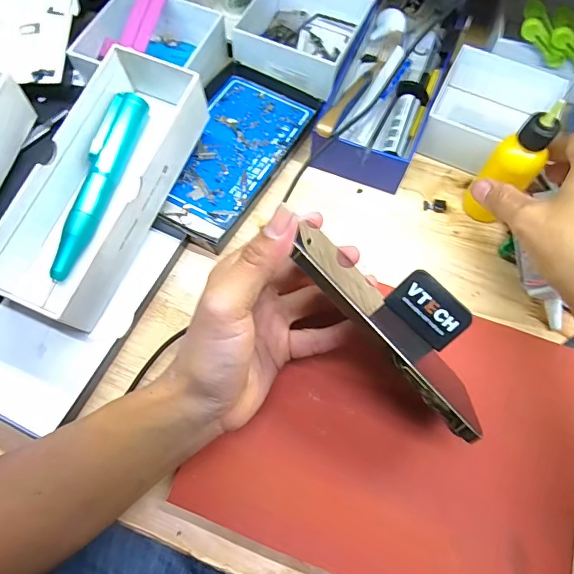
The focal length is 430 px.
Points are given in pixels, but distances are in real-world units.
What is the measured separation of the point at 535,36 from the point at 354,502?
1.304 ft

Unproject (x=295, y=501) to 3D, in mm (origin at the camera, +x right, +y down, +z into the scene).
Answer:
(6, 138, 273)

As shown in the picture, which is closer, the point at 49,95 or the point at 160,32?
the point at 49,95

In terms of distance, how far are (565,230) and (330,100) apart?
207mm

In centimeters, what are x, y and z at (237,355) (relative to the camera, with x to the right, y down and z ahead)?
(-2.6, 3.6, 22.4)

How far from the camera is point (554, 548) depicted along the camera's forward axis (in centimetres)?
26.2

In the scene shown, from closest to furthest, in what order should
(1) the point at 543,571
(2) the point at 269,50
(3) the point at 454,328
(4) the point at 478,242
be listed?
(3) the point at 454,328
(1) the point at 543,571
(4) the point at 478,242
(2) the point at 269,50

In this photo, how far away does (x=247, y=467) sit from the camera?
0.28 meters

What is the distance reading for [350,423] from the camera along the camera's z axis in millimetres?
288

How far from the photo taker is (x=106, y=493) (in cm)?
22.7

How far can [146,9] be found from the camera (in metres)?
0.39

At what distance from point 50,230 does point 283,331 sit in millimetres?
200

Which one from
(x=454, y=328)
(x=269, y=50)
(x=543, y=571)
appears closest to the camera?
(x=454, y=328)

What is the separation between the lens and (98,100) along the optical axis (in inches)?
12.82

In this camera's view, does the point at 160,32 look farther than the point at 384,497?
Yes

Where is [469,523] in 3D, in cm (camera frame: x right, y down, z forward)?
(11.4, 14.7, 26.5)

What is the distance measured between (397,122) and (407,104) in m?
0.02

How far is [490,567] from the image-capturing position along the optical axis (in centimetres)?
25.6

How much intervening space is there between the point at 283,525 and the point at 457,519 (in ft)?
0.36

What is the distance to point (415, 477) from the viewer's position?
0.903ft

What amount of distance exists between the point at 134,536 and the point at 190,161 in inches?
12.93

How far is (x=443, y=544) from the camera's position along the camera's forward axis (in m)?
0.26

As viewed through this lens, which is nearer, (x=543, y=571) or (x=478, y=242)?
(x=543, y=571)
